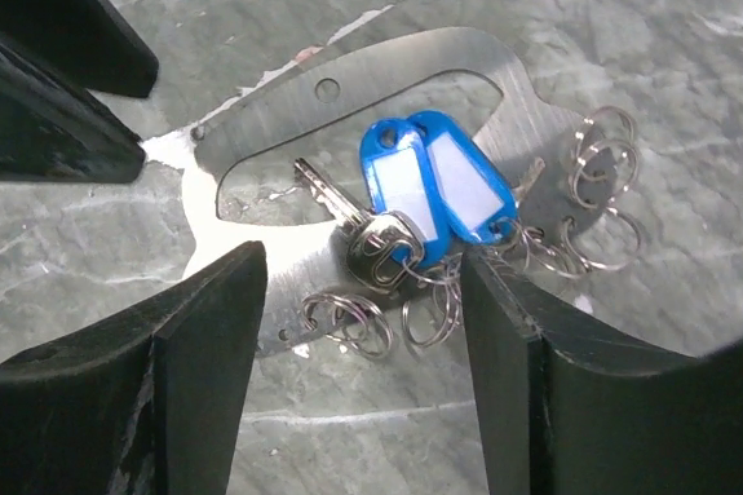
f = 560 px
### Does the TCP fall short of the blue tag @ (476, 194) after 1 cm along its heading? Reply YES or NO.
YES.

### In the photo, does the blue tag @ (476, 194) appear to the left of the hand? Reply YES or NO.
NO.

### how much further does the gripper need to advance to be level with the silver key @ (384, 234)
Roughly 2.3 cm.

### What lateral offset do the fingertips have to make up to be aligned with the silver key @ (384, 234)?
0.6 cm right.

